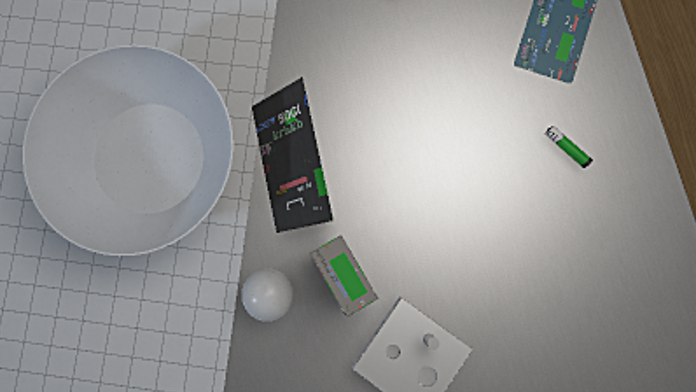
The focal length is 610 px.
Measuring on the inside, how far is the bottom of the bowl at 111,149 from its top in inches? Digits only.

2

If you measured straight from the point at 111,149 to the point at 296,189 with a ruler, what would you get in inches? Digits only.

7

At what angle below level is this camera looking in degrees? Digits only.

85

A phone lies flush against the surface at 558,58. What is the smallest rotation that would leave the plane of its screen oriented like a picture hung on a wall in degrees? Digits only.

90

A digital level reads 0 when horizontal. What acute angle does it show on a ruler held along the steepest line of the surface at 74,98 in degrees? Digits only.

60

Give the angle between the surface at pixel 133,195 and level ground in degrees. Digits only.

0

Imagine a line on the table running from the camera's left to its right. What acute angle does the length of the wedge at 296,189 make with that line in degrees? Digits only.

78

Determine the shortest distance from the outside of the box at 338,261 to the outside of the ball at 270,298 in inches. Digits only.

1

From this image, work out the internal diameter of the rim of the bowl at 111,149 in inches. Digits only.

7

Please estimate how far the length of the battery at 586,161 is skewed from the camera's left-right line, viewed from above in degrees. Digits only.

44

